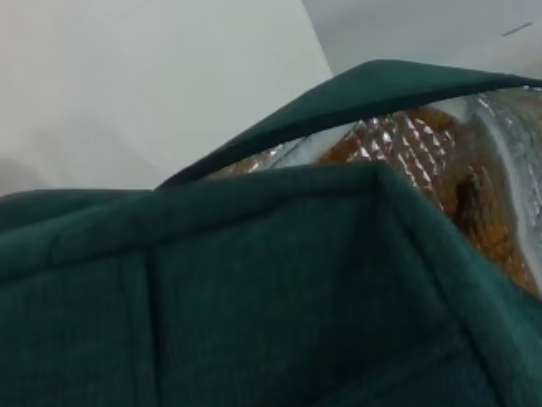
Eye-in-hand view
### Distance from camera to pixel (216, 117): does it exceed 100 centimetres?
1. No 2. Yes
1

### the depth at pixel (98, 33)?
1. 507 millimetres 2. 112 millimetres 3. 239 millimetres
1

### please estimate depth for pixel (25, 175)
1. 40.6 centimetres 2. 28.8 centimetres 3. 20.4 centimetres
1

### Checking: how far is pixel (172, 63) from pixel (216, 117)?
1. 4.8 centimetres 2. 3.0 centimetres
1

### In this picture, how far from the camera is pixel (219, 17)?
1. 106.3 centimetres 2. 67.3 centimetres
2

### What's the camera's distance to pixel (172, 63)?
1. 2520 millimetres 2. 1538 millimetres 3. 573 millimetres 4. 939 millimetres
3

